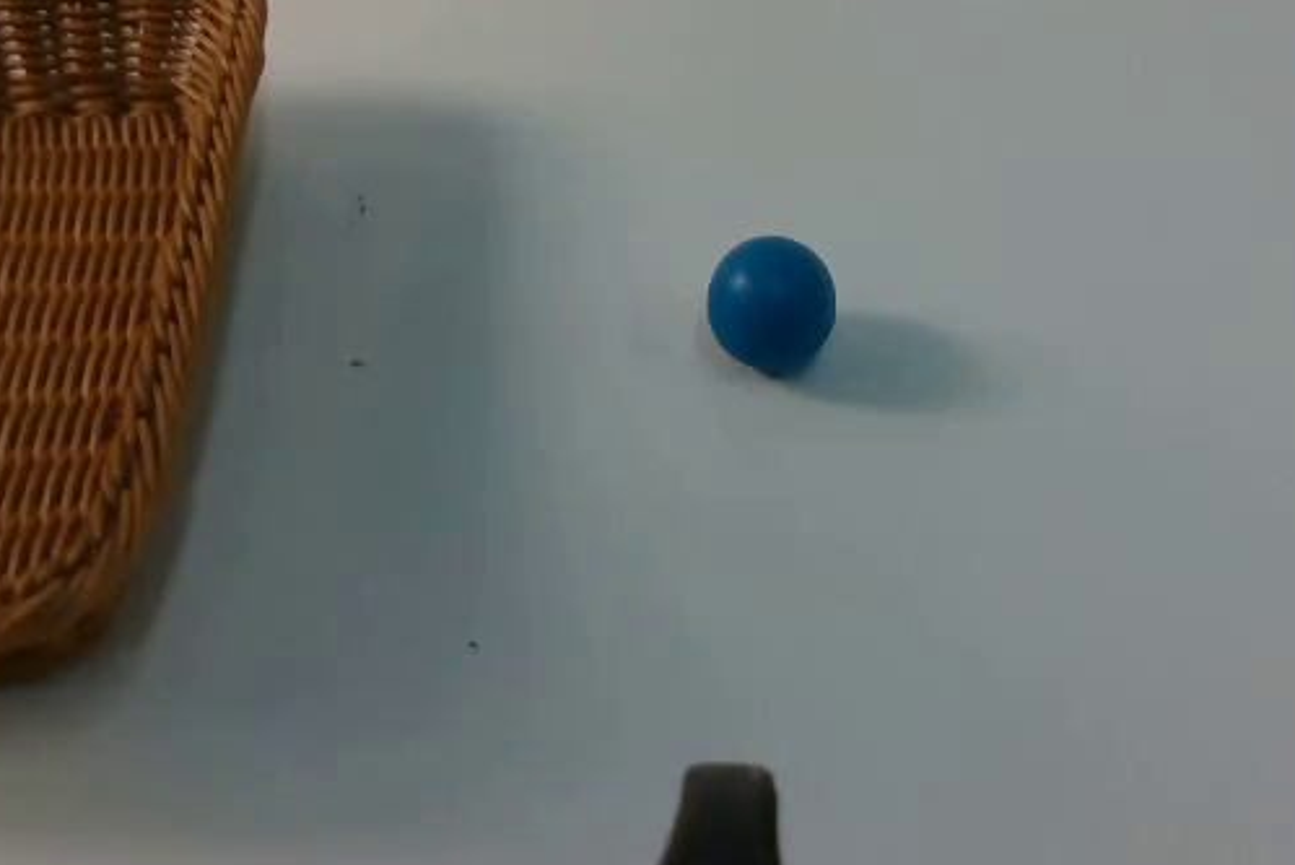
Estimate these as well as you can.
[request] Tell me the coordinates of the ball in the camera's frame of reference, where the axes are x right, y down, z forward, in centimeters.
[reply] (3.3, -4.8, 50.3)
